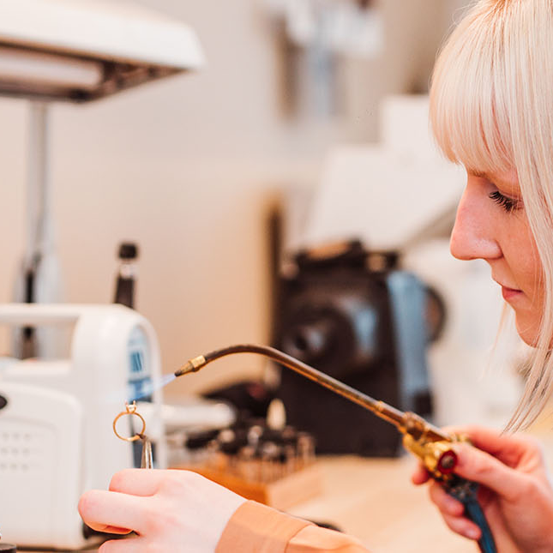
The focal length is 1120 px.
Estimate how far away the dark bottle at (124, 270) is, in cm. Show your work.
Opposite edges: (128, 240), (123, 306)
Real size: about 6.4 cm
Apparent size = sqrt((128 - 123)^2 + (306 - 240)^2) = 66 px
Distance from the camera = focal length * real size / apparent size = 1120 * 6.4 / 66 = 108.6 cm
